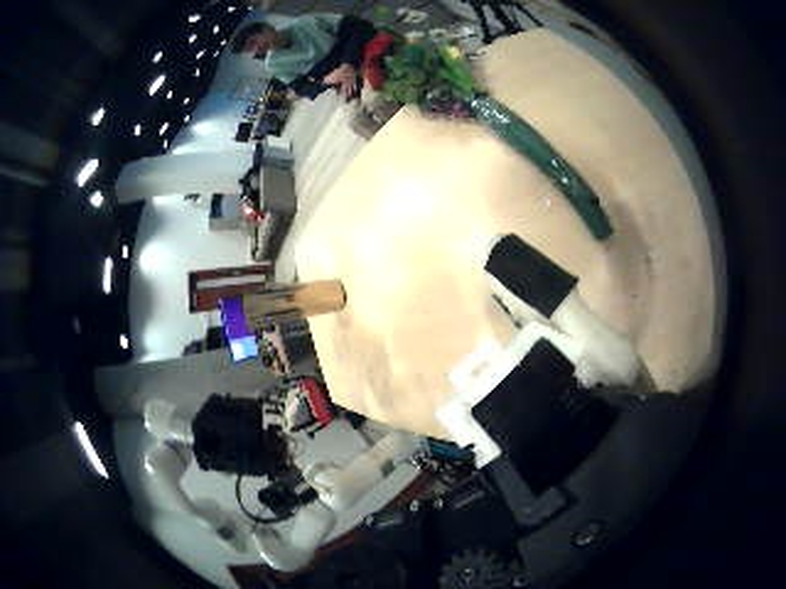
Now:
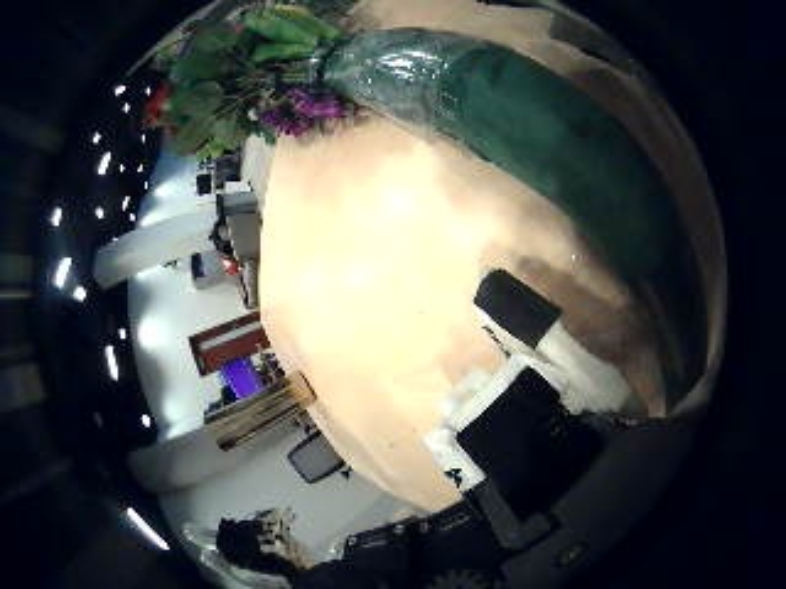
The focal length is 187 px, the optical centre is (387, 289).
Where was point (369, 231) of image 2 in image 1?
[462, 164]
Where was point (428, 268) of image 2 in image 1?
[486, 179]
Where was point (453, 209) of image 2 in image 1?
[499, 161]
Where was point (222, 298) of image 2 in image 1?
[231, 244]
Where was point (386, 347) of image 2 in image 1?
[455, 218]
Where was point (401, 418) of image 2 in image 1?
[448, 273]
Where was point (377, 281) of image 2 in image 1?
[459, 184]
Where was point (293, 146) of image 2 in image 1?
[416, 117]
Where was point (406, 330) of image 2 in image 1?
[470, 206]
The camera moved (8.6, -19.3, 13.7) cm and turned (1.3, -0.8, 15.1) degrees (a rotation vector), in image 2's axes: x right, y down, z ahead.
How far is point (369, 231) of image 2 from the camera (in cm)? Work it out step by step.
Same point in image 1: (462, 164)
Lens distortion: too large to triangulate
Estimated depth ≈ 13.8 cm
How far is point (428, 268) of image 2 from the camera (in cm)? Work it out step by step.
Same point in image 1: (486, 179)
Lens distortion: too large to triangulate
Estimated depth ≈ 11.3 cm
